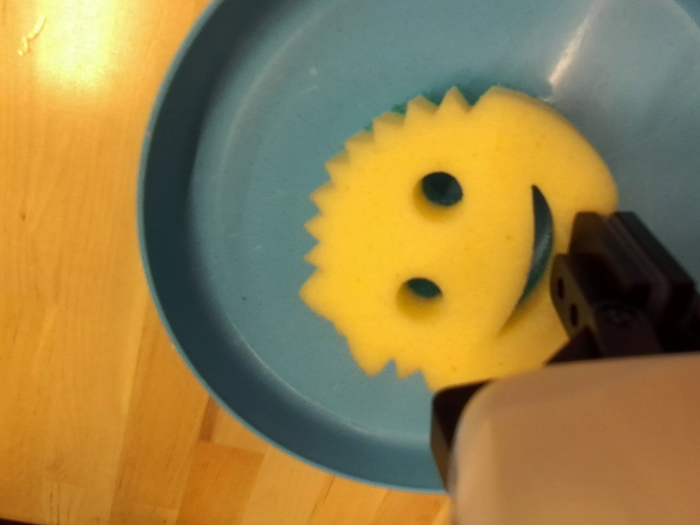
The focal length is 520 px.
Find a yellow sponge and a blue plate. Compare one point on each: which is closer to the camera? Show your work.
Yellow sponge: pixel (478, 238), depth: about 16.2 cm
Blue plate: pixel (169, 243), depth: about 19.5 cm
Depths: 16.2 < 19.5
Closer: yellow sponge
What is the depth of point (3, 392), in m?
0.244
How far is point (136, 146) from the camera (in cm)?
19.2
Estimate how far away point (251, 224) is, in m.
0.206
